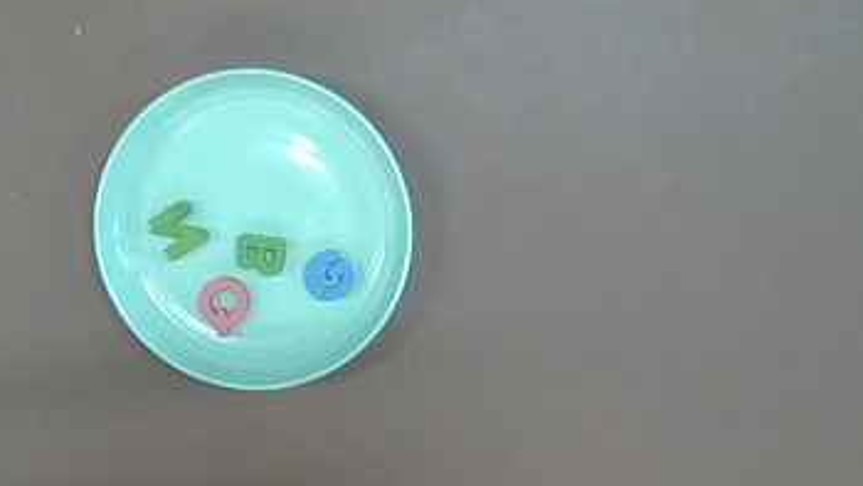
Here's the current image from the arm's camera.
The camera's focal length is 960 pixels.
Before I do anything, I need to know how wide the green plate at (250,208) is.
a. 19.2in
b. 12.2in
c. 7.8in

c

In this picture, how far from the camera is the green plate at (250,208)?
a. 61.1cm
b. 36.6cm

a

